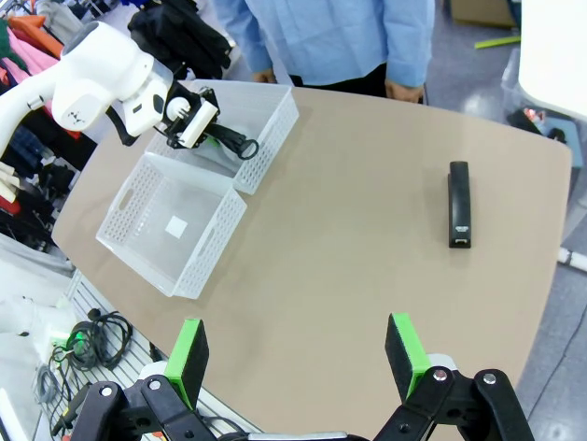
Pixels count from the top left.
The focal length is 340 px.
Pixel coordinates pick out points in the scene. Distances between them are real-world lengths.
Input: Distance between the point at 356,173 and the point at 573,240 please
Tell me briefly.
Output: roughly 1.202 meters
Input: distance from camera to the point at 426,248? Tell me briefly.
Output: About 0.458 meters.
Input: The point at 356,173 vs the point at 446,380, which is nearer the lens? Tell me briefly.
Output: Going with the point at 446,380.
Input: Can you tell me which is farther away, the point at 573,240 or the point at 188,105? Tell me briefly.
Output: the point at 573,240
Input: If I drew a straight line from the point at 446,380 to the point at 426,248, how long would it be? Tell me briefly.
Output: About 0.391 meters apart.
